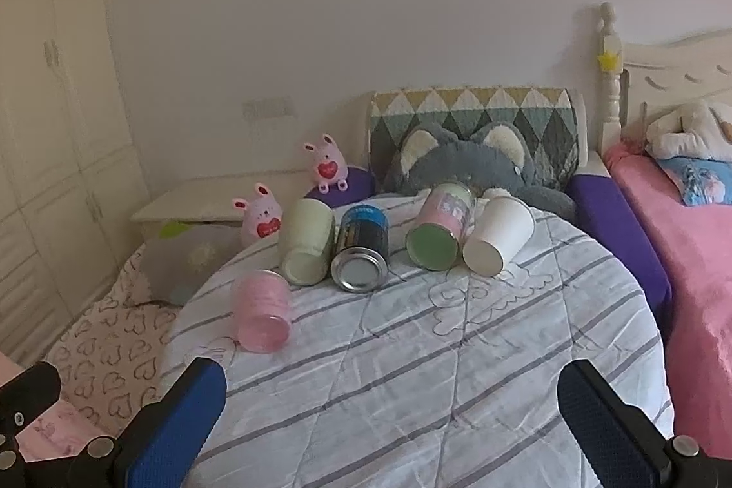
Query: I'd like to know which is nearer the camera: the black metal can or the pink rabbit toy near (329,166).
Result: The black metal can
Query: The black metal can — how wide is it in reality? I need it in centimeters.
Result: About 6.1 cm
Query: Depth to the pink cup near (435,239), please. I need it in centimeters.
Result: About 47.4 cm
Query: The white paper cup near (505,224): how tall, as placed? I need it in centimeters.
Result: About 6.1 cm
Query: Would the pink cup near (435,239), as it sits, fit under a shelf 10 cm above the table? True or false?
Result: True
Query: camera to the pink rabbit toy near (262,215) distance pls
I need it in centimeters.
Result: About 84.2 cm
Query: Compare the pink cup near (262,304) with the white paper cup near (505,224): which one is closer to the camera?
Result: The pink cup
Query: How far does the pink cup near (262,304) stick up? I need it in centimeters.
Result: About 5.7 cm
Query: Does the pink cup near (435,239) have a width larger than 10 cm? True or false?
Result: False
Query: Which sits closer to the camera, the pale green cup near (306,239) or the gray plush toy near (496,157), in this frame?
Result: The pale green cup
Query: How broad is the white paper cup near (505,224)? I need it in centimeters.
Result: About 6.2 cm
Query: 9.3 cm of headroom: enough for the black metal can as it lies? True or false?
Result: True
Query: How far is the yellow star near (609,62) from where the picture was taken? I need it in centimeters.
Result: About 103.5 cm
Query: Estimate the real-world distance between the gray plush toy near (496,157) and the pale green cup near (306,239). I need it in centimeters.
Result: About 75.9 cm
